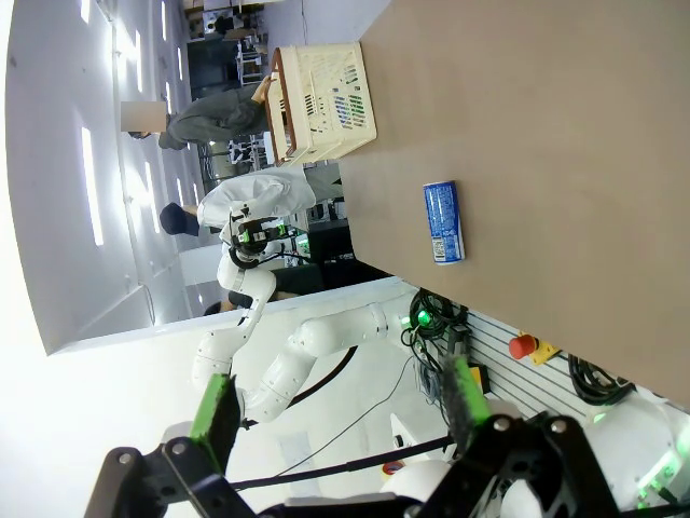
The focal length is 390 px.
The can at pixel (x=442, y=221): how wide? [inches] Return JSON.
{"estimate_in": 2}
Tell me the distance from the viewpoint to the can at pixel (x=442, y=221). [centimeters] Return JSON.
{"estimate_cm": 62}
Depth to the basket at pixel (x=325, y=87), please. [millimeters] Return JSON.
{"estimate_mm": 843}
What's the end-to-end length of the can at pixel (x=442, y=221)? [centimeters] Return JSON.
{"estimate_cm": 13}
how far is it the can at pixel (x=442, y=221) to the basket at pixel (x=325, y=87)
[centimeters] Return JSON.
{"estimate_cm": 46}
